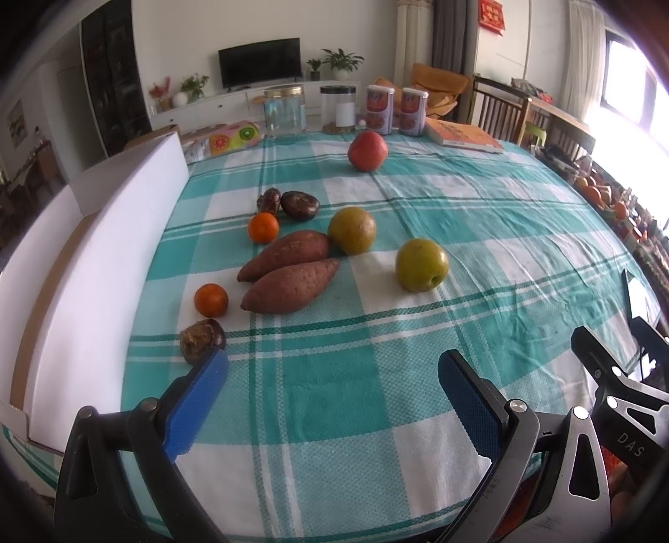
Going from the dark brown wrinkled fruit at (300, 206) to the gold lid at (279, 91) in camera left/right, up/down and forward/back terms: 3 in to the left, 12 in up and 6 in forward.
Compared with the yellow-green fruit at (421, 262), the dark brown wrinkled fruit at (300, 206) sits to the left in the photo.
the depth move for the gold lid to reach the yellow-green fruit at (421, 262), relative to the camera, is closer
